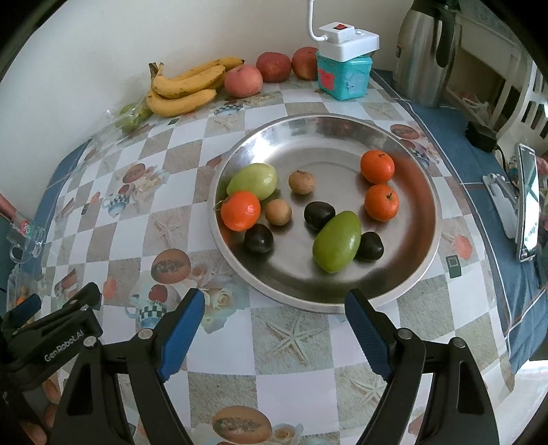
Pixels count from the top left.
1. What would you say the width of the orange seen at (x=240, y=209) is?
A grasp on the orange seen at (x=240, y=209) requires a jaw opening of about 3.6 cm.
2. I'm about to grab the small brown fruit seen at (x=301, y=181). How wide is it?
The small brown fruit seen at (x=301, y=181) is approximately 2.8 cm in width.
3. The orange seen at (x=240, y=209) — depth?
The z-distance from the camera to the orange seen at (x=240, y=209) is 17.4 cm.
